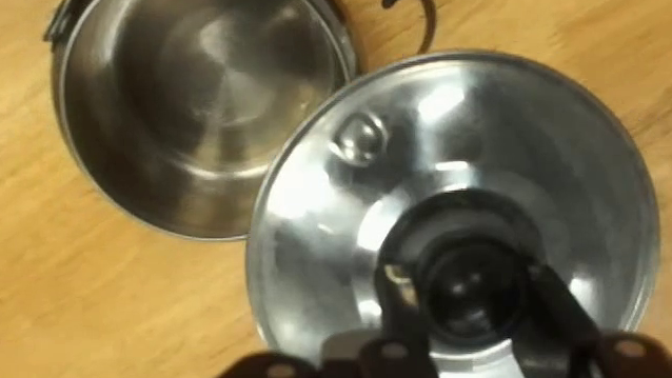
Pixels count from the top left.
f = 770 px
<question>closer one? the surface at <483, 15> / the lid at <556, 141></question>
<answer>The lid at <556, 141>.</answer>
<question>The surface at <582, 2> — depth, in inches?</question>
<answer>13.1 inches.</answer>
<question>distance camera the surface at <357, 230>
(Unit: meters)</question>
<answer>0.176 meters.</answer>
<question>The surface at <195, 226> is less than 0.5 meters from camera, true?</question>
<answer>Yes.</answer>
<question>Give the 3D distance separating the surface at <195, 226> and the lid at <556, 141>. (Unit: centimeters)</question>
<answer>15.3 centimeters.</answer>
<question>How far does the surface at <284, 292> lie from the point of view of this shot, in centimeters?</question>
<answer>18.1 centimeters.</answer>
